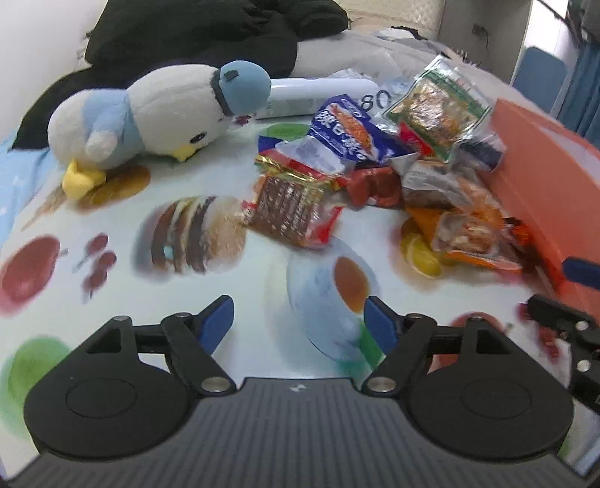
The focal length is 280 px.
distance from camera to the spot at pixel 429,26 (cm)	135.3
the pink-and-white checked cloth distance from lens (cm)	Not found
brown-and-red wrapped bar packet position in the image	289,210
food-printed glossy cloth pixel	113,270
